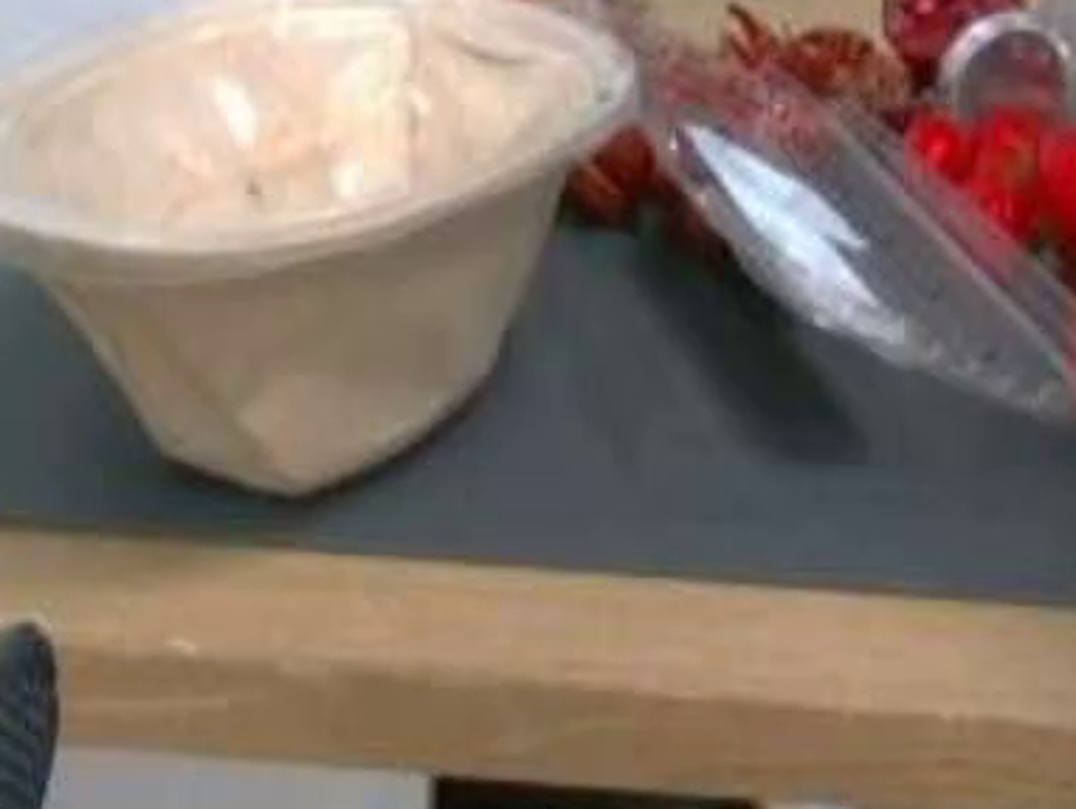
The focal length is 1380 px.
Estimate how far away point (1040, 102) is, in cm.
50.3
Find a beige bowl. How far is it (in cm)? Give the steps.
Position in the image: (184, 167)
Opposite edges: (163, 18), (497, 353)
Span in the image = √((497 − 163)² + (353 − 18)²) = 473 px
Real span ≈ 12.1 cm
Depth = focal length × real span / span in the image = 1380 × 12.1 / 473 = 35.3 cm
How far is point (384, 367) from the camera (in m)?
0.31
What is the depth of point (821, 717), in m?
0.28
